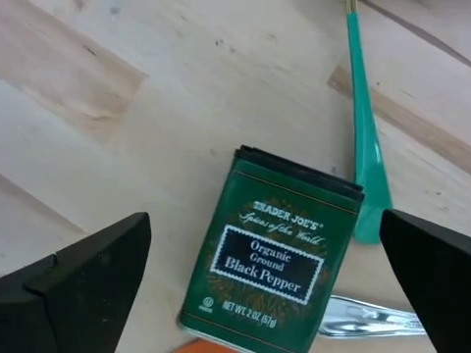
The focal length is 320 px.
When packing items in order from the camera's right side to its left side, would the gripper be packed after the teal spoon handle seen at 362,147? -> yes
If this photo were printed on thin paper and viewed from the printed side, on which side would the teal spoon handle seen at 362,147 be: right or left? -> right
